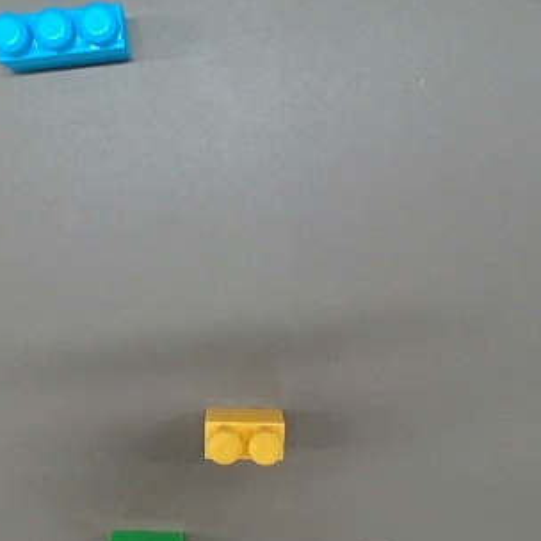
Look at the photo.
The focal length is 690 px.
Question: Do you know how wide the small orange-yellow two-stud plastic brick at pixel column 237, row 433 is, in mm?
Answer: 38

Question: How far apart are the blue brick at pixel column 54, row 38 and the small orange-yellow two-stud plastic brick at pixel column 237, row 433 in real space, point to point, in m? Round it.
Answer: 0.32

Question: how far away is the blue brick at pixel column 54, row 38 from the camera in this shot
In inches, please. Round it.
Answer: 19

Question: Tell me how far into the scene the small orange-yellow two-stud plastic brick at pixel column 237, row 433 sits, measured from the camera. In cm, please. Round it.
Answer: 54

